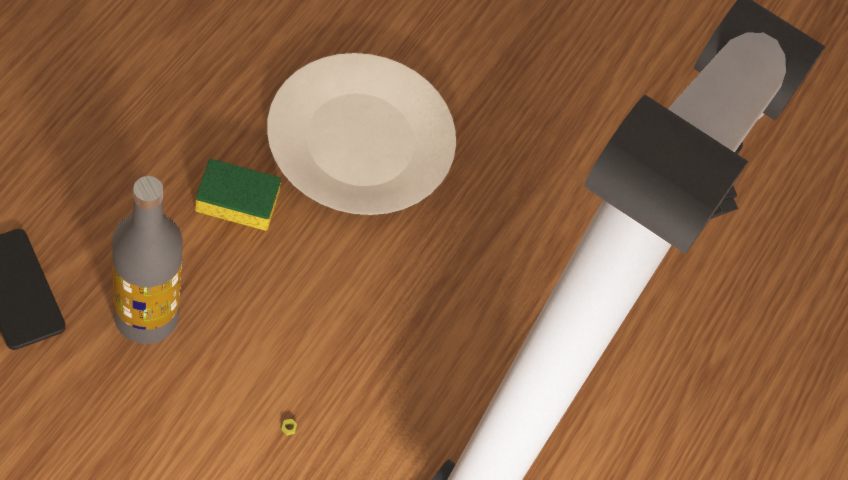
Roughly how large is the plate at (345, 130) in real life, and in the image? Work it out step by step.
True span ≈ 24.2 cm
Endpoints: (269, 114), (454, 153)
Span in the image = √((454 - 269)² + (153 - 114)²) = 189 px
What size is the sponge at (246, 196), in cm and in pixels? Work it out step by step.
True span ≈ 9.6 cm
Endpoints: (200, 184), (275, 204)
Span in the image = √((275 - 200)² + (204 - 184)²) = 78 px
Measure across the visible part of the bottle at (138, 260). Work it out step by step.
True span ≈ 7.3 cm
Endpoints: (113, 260), (181, 260)
Span in the image = 181 - 113 = 68 px
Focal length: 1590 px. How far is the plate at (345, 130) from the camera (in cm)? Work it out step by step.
Depth = focal length · true span / span in the image = 1590 · 24.2 / 189 = 203.6 cm
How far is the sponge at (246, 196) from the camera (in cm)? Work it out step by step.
Depth = focal length · true span / span in the image = 1590 · 9.6 / 78 = 195.7 cm
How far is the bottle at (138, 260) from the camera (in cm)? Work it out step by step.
Depth = focal length · true span / span in the image = 1590 · 7.3 / 68 = 170.7 cm
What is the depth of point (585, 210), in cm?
206.6
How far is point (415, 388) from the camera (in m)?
1.909
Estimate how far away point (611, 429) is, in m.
1.924
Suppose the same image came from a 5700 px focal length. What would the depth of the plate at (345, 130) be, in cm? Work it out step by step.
Depth = focal length · true span / span in the image = 5700 · 24.2 / 189 = 729.8 cm
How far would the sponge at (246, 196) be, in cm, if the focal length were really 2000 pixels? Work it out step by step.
Depth = focal length · true span / span in the image = 2000 · 9.6 / 78 = 246.2 cm
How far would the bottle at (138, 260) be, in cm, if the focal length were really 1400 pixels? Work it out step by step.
Depth = focal length · true span / span in the image = 1400 · 7.3 / 68 = 150.3 cm
